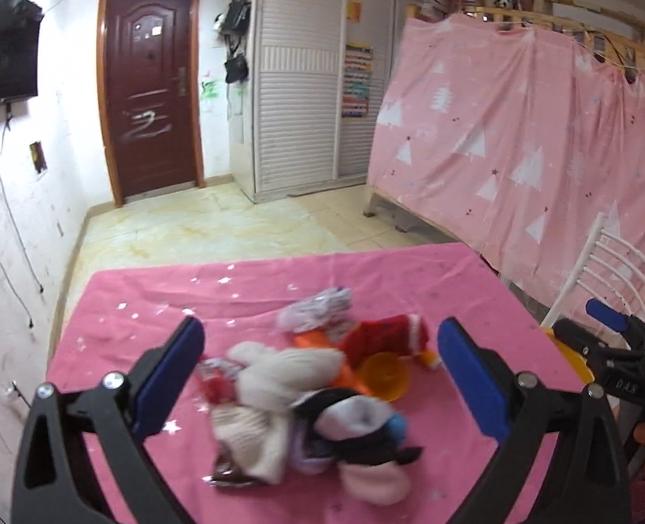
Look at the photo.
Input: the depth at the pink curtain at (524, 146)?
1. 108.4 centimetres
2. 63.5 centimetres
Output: 1
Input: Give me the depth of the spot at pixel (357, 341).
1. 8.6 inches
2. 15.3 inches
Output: 1
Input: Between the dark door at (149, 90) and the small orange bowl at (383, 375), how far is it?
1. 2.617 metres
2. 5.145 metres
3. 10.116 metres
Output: 1
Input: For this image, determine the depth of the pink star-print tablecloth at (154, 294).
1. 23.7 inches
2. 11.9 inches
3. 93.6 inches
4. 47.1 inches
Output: 2
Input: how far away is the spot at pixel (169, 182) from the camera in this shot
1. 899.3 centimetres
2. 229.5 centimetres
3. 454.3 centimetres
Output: 2
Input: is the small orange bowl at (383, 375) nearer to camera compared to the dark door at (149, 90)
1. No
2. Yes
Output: 2
